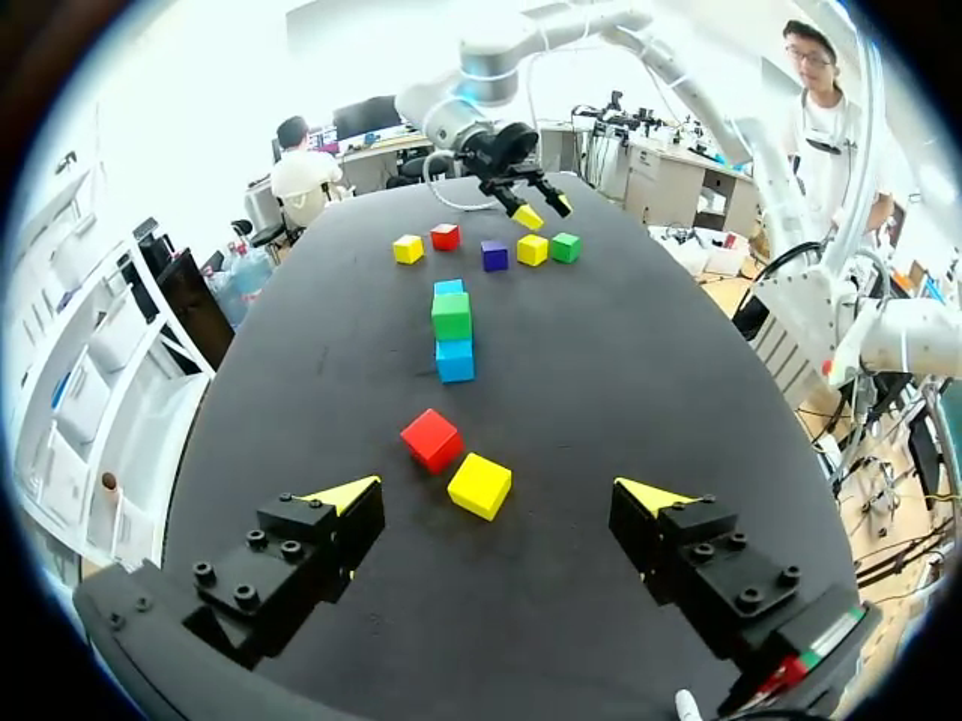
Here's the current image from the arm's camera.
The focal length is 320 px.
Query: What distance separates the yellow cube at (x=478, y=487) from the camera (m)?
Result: About 0.191 m
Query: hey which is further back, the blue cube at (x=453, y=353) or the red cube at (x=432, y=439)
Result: The blue cube
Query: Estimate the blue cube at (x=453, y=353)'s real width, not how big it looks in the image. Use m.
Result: About 0.031 m
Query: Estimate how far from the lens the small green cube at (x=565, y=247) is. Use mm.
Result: About 396 mm
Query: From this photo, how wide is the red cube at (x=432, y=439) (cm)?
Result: About 3.5 cm
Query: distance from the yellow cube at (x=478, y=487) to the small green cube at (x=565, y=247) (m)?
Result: About 0.331 m
